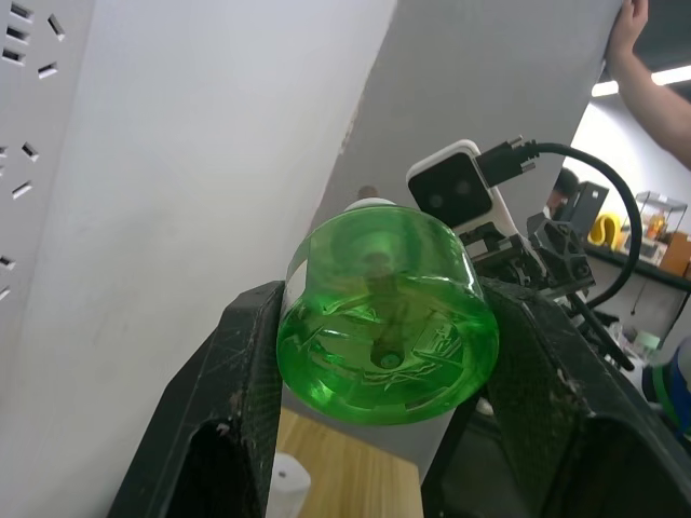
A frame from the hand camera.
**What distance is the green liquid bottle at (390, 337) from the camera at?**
83 mm.

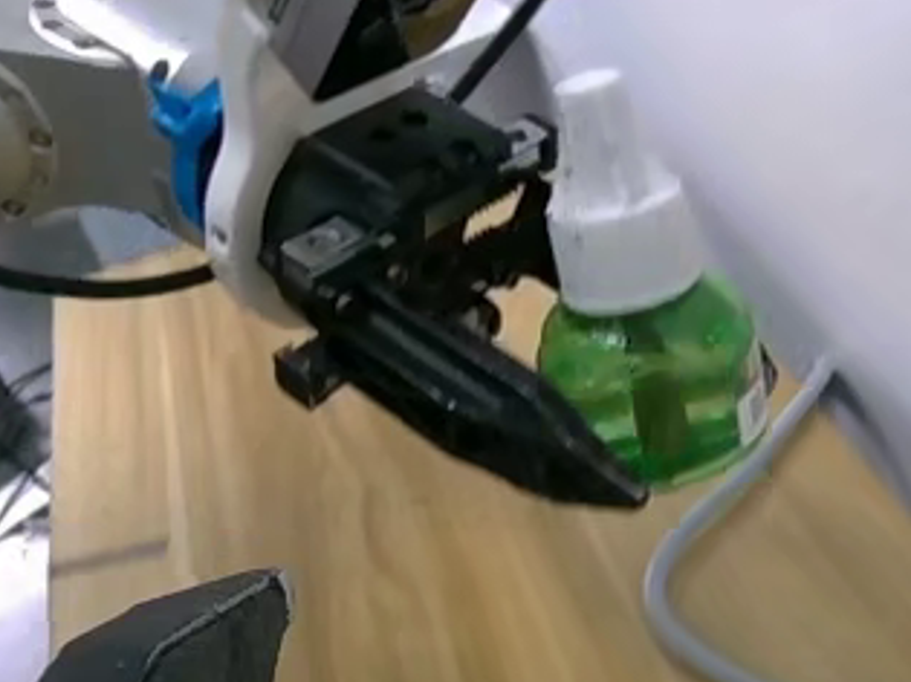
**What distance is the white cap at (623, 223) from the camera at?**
203 mm.

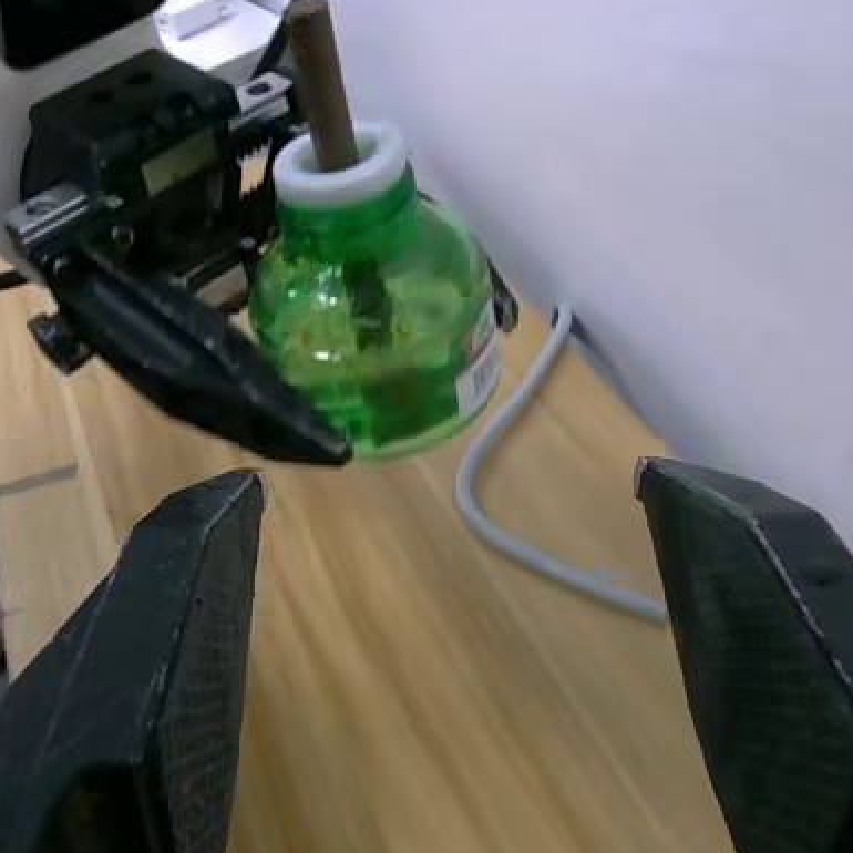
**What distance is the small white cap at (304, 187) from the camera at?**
141 mm.

